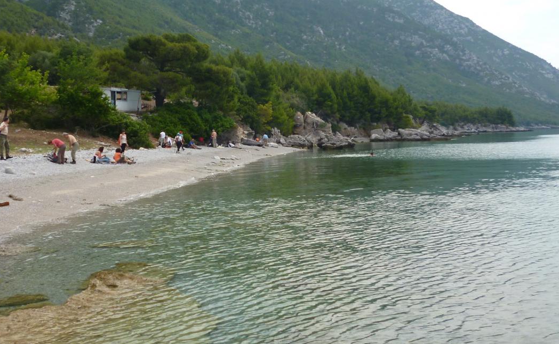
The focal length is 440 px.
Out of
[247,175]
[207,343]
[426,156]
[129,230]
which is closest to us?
[207,343]

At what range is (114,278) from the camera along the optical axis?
1251 cm

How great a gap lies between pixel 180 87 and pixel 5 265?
57709 mm

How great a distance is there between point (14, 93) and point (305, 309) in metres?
41.2

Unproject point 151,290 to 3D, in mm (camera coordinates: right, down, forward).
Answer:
(-3374, 3140, 11825)

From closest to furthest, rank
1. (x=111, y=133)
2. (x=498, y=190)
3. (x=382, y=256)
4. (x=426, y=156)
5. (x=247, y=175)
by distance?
(x=382, y=256), (x=498, y=190), (x=247, y=175), (x=111, y=133), (x=426, y=156)

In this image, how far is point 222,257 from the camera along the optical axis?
584 inches

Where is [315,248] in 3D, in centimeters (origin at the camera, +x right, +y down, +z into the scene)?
(132, 280, 1618)

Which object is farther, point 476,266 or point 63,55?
point 63,55

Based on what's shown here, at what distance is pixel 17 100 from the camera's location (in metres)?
42.6

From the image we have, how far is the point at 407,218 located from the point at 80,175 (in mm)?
21347

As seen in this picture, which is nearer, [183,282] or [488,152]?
[183,282]

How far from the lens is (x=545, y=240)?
56.9ft

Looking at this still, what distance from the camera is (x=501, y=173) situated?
41.5 meters

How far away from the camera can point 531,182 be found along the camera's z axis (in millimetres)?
35016

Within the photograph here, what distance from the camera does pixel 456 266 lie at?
14.1m

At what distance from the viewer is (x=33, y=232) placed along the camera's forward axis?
17491 mm

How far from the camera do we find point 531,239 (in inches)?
687

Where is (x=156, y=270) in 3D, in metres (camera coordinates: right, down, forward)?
(-3.69, 2.96, 13.43)

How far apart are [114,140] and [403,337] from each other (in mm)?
49125

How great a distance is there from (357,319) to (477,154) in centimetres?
6522

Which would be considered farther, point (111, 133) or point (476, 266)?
point (111, 133)

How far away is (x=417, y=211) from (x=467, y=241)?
6.07 m
